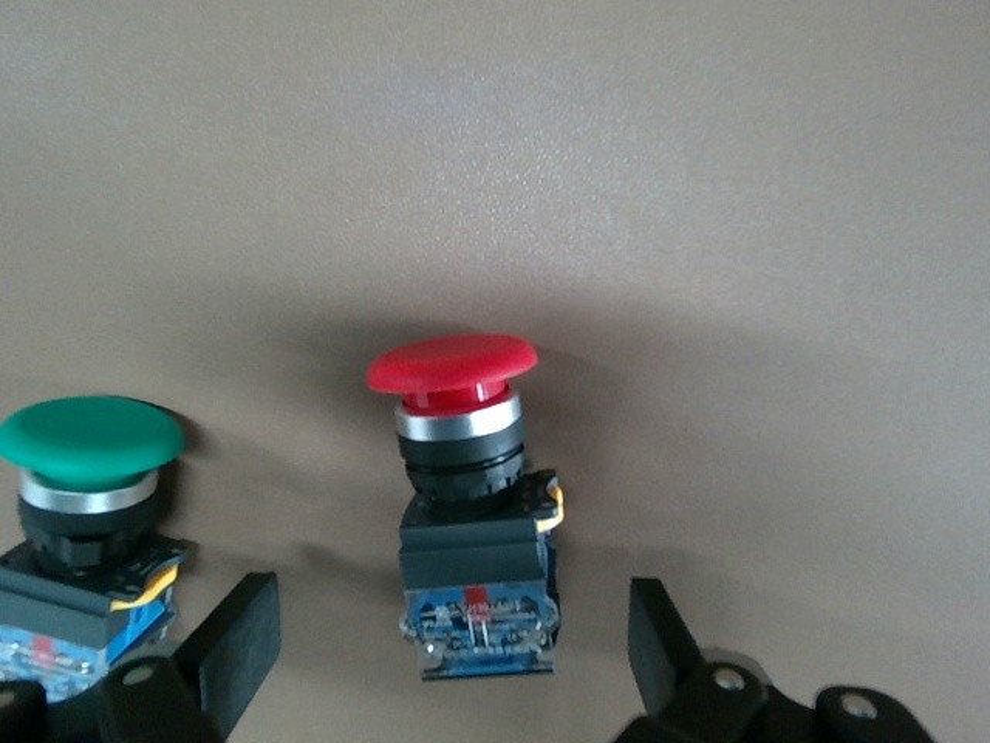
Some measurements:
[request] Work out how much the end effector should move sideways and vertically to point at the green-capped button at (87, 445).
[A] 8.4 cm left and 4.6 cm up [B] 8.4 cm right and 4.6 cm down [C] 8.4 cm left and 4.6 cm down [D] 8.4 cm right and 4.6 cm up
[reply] [A] 8.4 cm left and 4.6 cm up
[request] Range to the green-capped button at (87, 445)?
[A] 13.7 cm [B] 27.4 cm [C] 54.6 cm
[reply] [A] 13.7 cm
